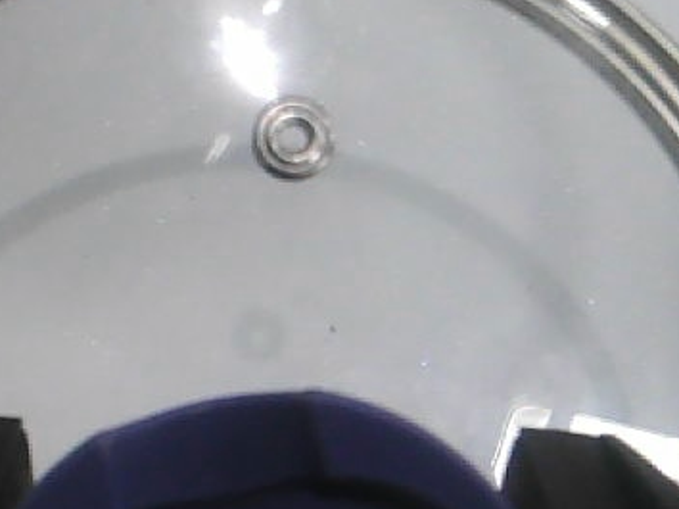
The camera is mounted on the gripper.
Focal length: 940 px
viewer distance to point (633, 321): 20 cm
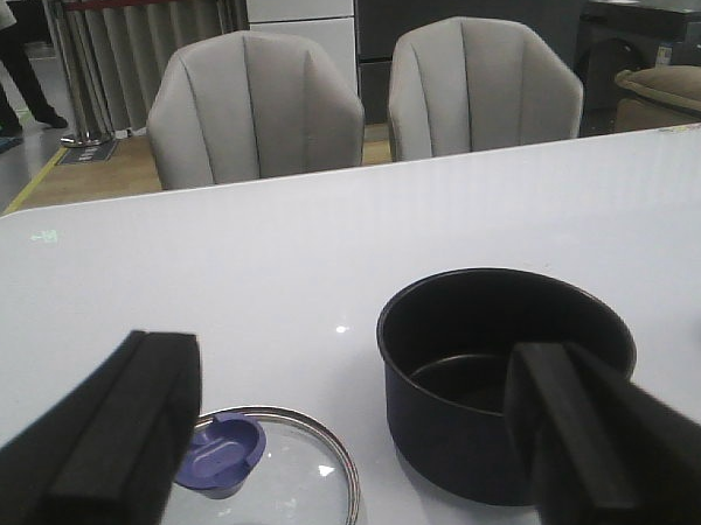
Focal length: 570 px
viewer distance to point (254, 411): 46 cm
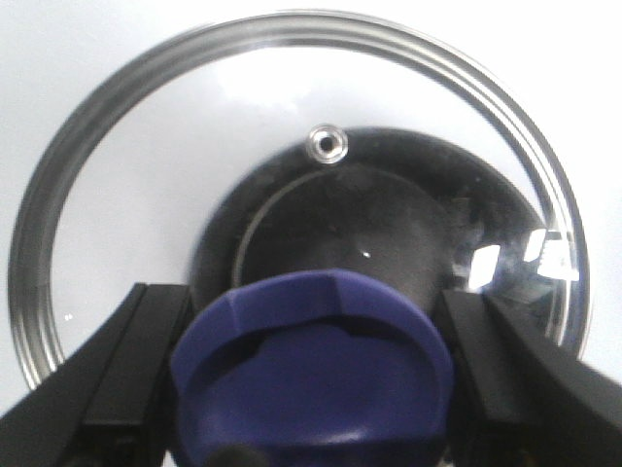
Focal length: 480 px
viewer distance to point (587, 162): 29 cm
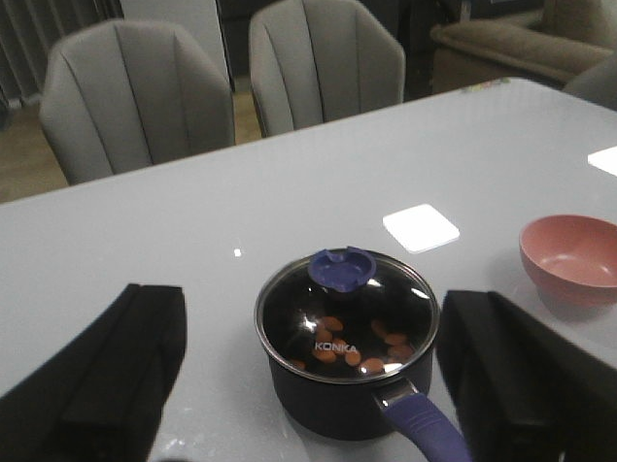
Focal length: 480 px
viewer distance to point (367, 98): 146 cm
